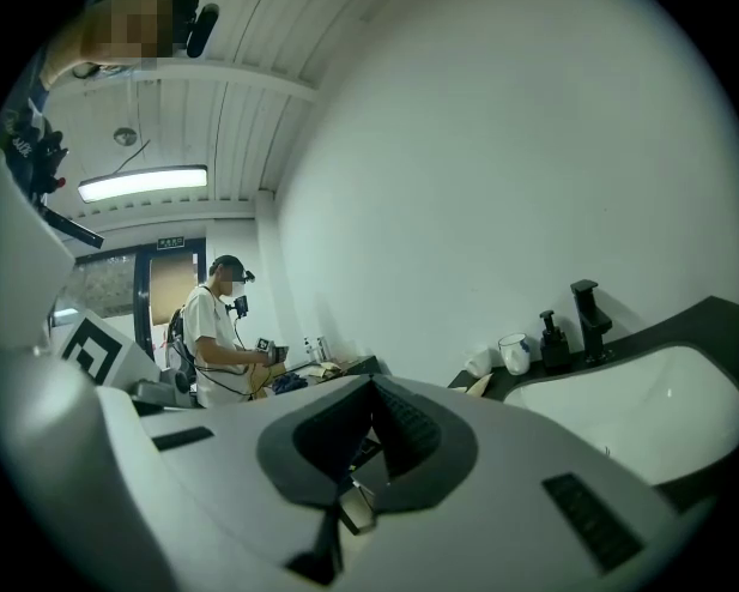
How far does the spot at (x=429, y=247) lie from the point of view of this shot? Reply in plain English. The spot at (x=429, y=247) lies at roughly 57.2 cm from the camera.
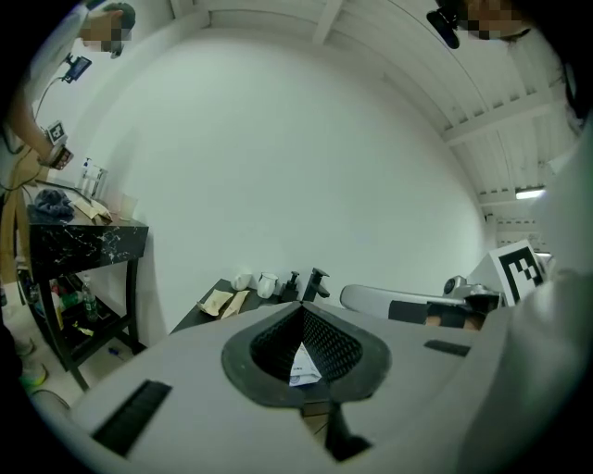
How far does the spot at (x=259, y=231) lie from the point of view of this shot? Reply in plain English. The spot at (x=259, y=231) lies at roughly 58.2 cm from the camera.
